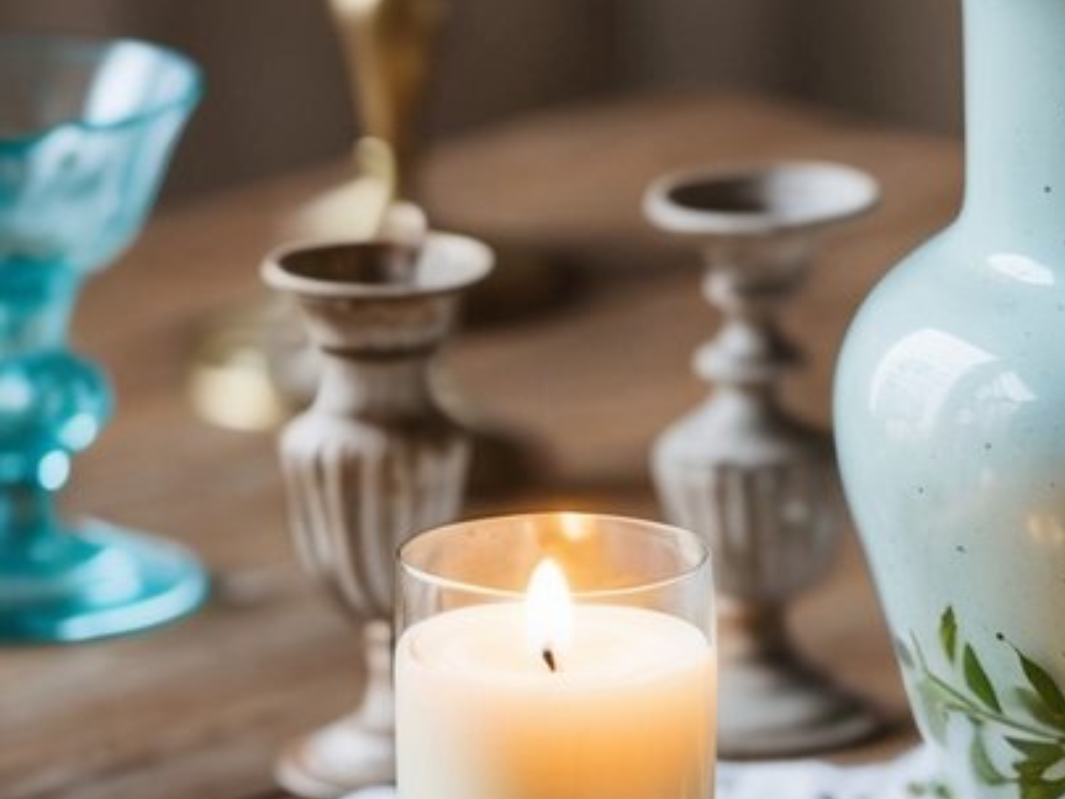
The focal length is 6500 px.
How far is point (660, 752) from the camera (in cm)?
135.2
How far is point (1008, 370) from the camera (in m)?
1.394
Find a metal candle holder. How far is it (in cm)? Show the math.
Pixel: (760, 444)
Edge pixels: (747, 170), (773, 747)
Apparent size = √((773 - 747)² + (747 - 170)²) = 578 px
Actual size ≈ 14.2 cm
Distance from the camera = focal length × actual size / apparent size = 6500 × 14.2 / 578 = 159.7 cm
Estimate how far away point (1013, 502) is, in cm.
138.7
